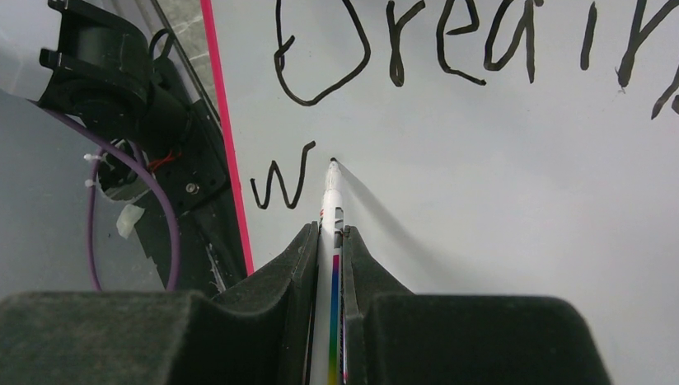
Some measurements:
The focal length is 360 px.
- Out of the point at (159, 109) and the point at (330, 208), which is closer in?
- the point at (330, 208)
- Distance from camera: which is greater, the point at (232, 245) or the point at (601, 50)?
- the point at (232, 245)
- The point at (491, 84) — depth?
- 15 cm
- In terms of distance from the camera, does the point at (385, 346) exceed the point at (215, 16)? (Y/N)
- N
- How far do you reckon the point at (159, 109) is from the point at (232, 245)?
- 15 cm
